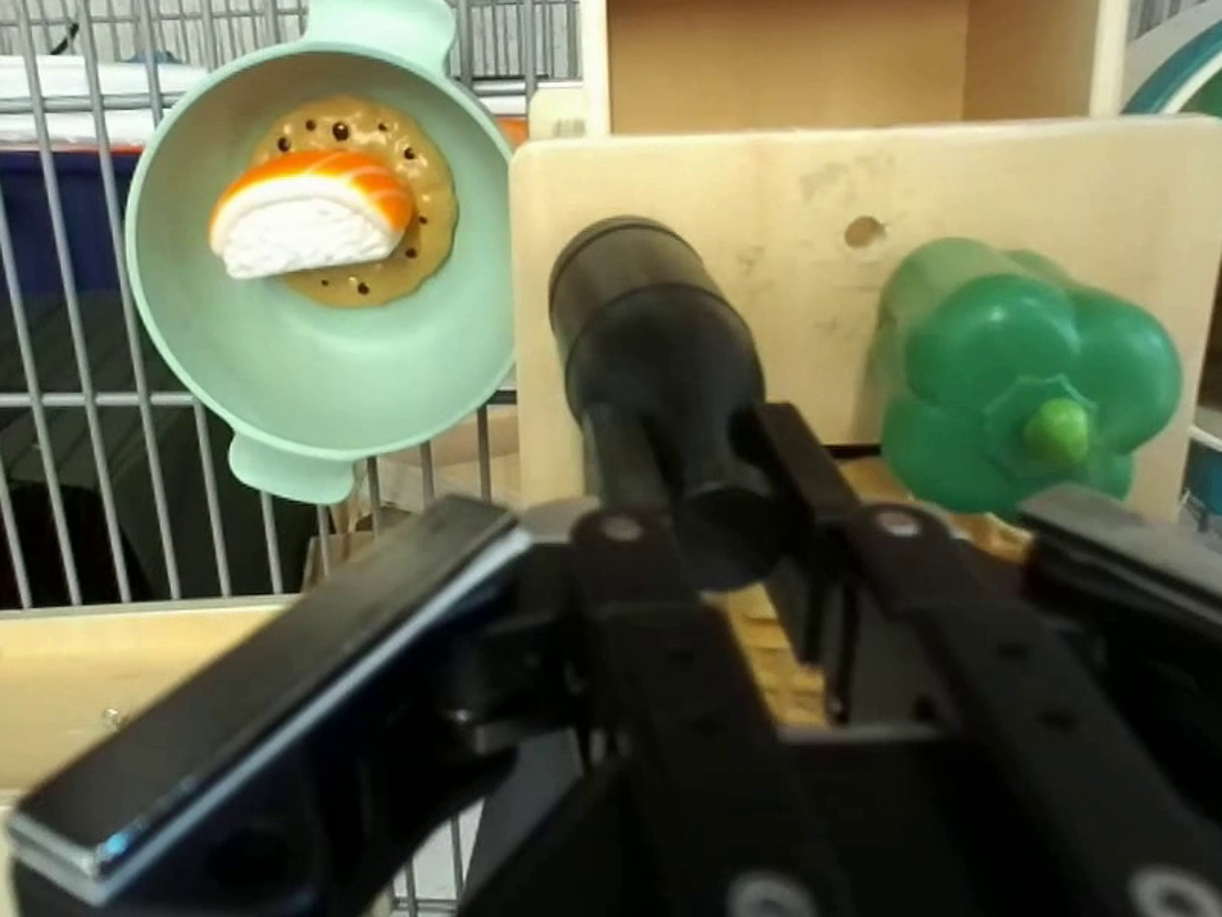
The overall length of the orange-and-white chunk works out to 5.9 cm.
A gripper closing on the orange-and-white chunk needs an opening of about 3.3 cm.
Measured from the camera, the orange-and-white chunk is 31.4 cm away.
